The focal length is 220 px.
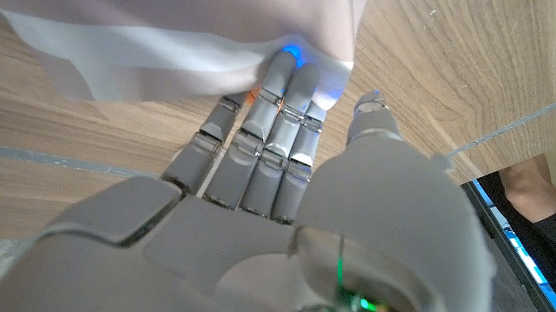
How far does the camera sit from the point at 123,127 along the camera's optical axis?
19.1cm

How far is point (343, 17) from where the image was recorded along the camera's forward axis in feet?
0.403

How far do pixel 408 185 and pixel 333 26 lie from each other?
100 millimetres

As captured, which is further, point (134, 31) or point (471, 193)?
point (471, 193)

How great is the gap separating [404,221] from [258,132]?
0.077 meters

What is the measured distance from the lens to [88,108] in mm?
167

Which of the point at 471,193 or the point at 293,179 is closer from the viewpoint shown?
the point at 293,179

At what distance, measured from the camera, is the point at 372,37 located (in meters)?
0.170

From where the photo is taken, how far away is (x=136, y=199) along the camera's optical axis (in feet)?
0.217

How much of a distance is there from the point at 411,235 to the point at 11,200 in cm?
39.7

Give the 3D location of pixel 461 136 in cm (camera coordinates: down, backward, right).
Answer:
(-2.6, -33.2, 26.7)

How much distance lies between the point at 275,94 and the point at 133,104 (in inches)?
4.96

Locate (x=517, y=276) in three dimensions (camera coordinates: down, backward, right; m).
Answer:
(0.625, -1.275, 1.335)

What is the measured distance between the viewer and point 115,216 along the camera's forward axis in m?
0.060

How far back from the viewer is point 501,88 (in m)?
0.254

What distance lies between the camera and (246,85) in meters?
0.145

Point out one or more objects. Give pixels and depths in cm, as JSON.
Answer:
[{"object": "cloth", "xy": [148, 34], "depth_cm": 12.3}]
